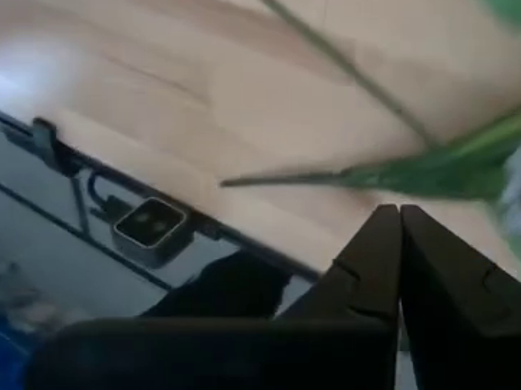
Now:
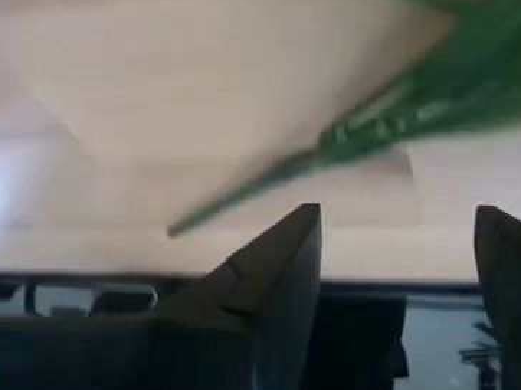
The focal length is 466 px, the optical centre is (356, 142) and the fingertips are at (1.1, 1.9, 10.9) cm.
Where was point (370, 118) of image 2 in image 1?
[371, 172]
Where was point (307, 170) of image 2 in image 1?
[327, 184]
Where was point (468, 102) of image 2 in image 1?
[412, 183]
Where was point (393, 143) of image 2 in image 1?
[376, 187]
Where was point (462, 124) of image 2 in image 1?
[411, 192]
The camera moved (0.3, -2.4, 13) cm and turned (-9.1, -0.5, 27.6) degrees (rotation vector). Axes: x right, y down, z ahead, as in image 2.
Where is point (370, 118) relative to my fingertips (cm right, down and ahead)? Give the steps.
In image 1: (371, 172)
Lens distortion: small, but the shift is too small to rely on once the turn is undone
Estimated depth ≈ 14.6 cm
Right of the camera = (x − centre x) × depth / focal length = (370 − 356) × 14.6 / 466 = 0.4 cm
Down from the camera = (y − centre y) × depth / focal length = (118 − 142) × 14.6 / 466 = -0.8 cm
From the fingertips = (right, down, depth) − fingertips = (0.4, -0.8, 14.6) − (1.1, 1.9, 10.9) = (-0.7, -2.7, 3.7) cm
Between the fingers? no
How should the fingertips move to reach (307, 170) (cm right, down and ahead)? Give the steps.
In image 1: (327, 184)
Lens distortion: small
With the camera's turn undone = (327, 184) rotated by (9.1, 0.5, -27.6) degrees = (336, 120)
Parallax in y = 120 − 170 = -50 px
Pixels from centre = 120 − 142 = -22 px
Depth = (focal length × move down − pixels from centre × move ahead) / parallax = (466 × (-2.4) − (-22) × 13) / (-50) = (-1118.4 − (-286)) / (-50) = -832.4 / (-50) = 16.6 cm
Right of the camera = (x − centre x) × depth / focal length = (307 − 356) × 16.6 / 466 = -1.7 cm
Down from the camera = (y − centre y) × depth / focal length = (170 − 142) × 16.6 / 466 = 1.0 cm
From the fingertips = (right, down, depth) − fingertips = (-1.7, 1.0, 16.6) − (1.1, 1.9, 10.9) = (-2.8, -0.9, 5.7) cm
Between the fingers? no
